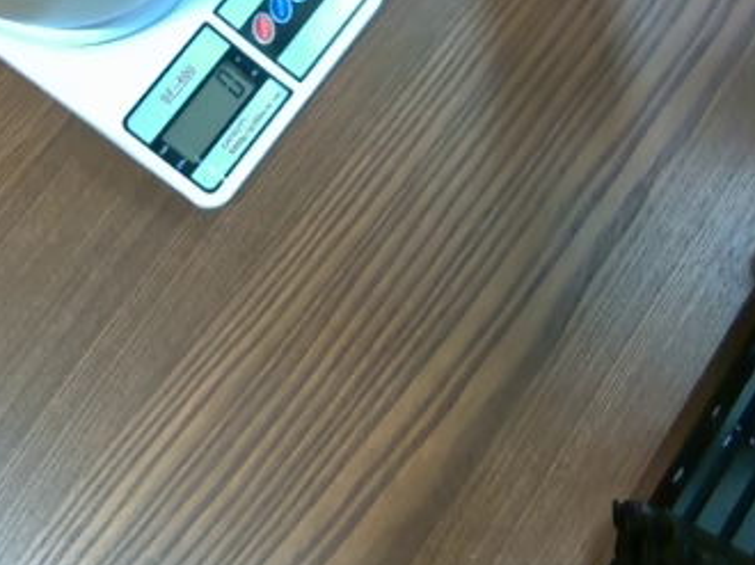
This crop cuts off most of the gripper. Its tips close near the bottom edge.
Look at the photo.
axial distance tip to the scale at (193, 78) - 11.5 inches.
the scale L/R of the jaws - Left.
